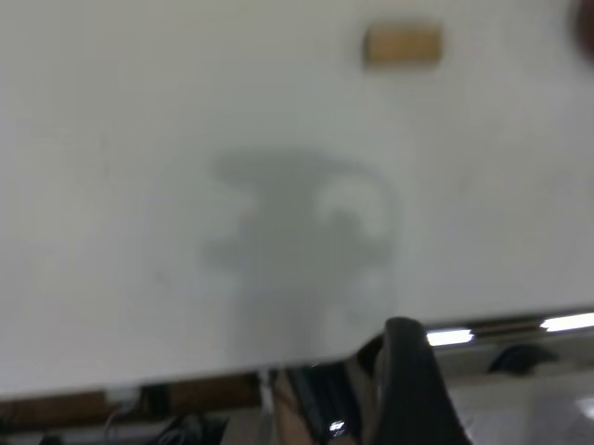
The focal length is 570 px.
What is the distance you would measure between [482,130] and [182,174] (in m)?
0.261

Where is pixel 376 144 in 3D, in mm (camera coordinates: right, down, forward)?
(63, -74, 490)

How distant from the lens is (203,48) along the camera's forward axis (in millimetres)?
483

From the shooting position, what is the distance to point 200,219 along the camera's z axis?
502 mm

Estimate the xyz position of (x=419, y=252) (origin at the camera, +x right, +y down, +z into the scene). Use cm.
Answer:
(10.3, 2.1, 50.1)

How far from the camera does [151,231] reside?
50.4 centimetres

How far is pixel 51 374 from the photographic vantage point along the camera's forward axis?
52.5 cm

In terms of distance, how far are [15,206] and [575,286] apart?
0.496 m

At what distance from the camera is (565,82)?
0.480 m

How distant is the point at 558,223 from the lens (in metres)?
0.495

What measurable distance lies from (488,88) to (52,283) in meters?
0.416

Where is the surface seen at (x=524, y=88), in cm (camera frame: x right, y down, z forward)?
(18.6, -11.9, 48.2)

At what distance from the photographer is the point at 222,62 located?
1.589 ft

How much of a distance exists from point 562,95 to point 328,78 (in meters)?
0.197

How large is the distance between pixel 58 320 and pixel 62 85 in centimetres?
20.7

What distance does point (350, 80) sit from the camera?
1.588 feet

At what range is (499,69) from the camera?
1.577ft

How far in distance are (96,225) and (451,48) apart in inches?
13.42
